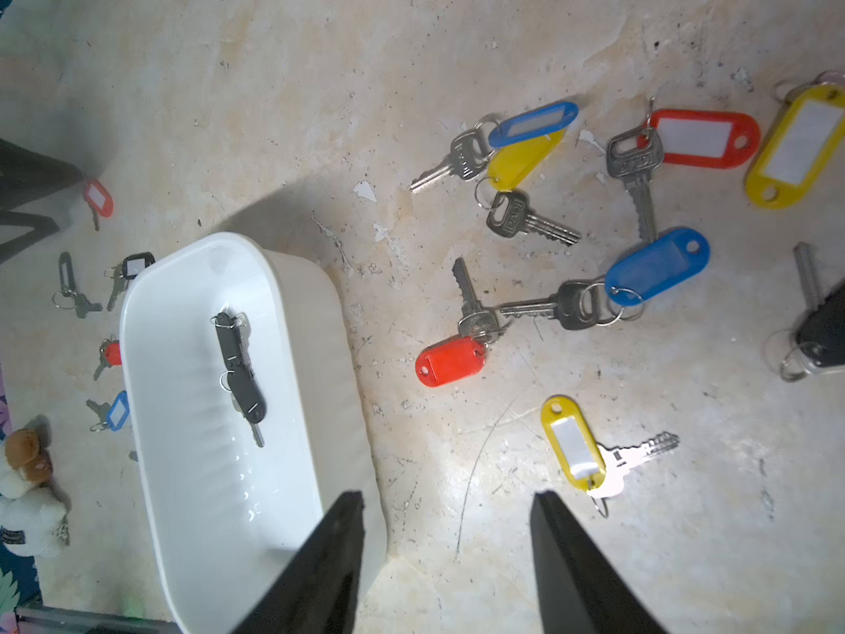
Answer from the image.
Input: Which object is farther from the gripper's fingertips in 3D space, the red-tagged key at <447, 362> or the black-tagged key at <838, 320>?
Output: the black-tagged key
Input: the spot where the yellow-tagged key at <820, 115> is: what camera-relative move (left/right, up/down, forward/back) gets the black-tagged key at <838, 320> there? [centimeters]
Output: left: 0.9 cm, then up: 8.1 cm, then back: 0.1 cm
